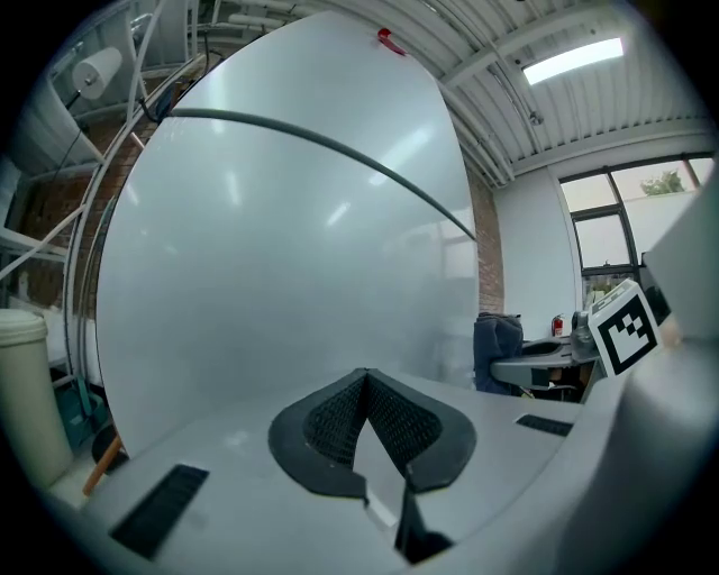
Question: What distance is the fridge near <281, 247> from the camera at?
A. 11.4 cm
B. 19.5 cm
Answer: A

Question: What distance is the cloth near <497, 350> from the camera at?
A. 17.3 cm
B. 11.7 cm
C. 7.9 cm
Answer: A

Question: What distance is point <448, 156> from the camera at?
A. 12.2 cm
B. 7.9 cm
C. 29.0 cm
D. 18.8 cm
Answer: C

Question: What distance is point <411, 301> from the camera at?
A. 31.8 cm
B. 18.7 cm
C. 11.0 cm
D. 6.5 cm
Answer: B

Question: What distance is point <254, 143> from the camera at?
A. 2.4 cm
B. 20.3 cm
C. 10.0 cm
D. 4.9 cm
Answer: C

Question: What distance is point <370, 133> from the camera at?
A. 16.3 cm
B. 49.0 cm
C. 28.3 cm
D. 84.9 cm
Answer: A

